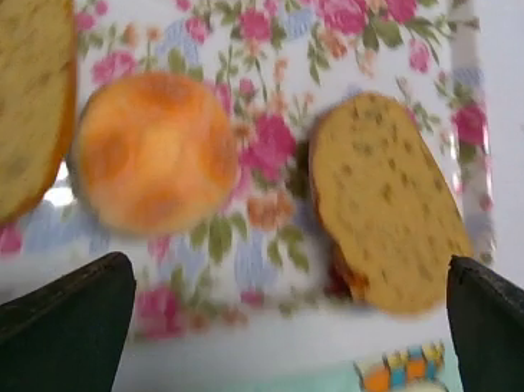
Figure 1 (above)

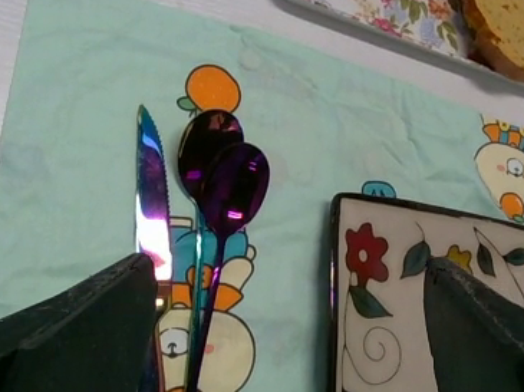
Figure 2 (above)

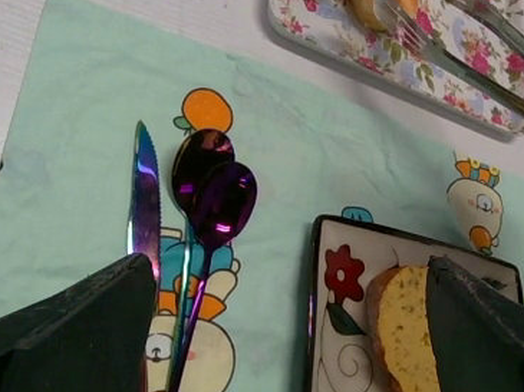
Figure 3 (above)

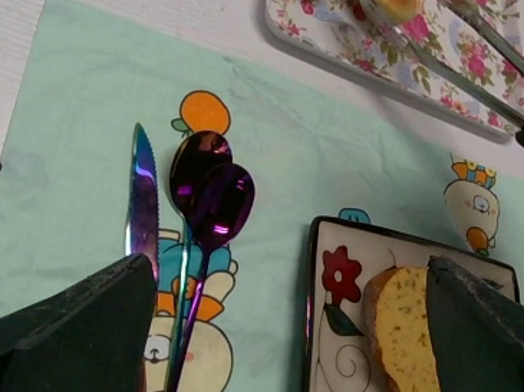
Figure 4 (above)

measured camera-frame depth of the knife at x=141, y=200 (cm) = 34.3
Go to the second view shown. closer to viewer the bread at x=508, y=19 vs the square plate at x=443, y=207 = square plate
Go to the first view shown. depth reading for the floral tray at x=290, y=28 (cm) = 28.7
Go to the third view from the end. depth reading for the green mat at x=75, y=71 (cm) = 32.3
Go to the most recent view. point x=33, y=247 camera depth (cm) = 30.9
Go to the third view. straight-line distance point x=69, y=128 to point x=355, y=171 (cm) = 20.5
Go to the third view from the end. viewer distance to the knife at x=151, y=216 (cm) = 32.2
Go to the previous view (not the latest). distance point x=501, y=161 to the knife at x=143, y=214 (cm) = 35.1
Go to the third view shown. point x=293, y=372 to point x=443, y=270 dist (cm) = 25.0
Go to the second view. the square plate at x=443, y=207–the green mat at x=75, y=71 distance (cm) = 25.3
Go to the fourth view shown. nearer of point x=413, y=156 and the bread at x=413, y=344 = bread at x=413, y=344
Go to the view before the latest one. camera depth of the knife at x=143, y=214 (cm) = 34.0
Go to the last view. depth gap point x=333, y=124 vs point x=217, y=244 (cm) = 8.3
